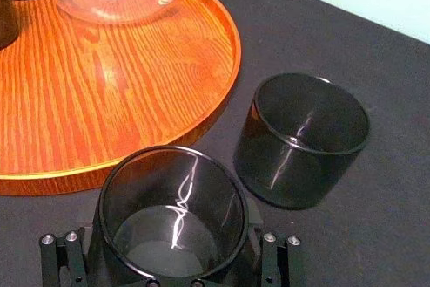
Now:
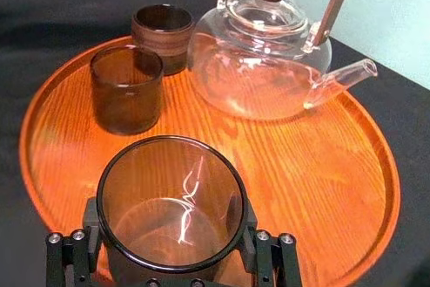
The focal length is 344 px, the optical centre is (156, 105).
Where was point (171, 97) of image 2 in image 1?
[33, 16]
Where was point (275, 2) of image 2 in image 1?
out of view
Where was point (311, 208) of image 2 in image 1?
[163, 87]
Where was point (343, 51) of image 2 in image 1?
out of view
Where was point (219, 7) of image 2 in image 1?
out of view
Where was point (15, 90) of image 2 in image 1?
out of view
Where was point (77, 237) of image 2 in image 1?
on the gripper
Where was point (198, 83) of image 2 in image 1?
out of view
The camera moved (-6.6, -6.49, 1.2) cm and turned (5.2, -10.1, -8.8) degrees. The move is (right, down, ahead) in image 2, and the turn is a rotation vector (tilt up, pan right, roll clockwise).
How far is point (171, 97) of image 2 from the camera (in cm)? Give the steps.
Match in image 1: (33, 16)
Lens distortion: small
Without the rotation = (33, 16) rotated by (-5.2, 10.1, 8.8) degrees = (111, 39)
Disparity in x = 111 − 171 = -60 px
Pixels from centre = 111 − 156 = -45 px
Depth = (focal length × move right − pixels from centre × move ahead) / disparity = (344 × (-6.6) − (-45) × 1.2) / (-60) = (-2270.4 − (-54)) / (-60) = -2216.4 / (-60) = 36.9 cm
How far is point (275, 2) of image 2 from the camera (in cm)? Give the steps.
Match in image 1: out of view, so can't triangulate
Estimated depth ≈ 31.8 cm
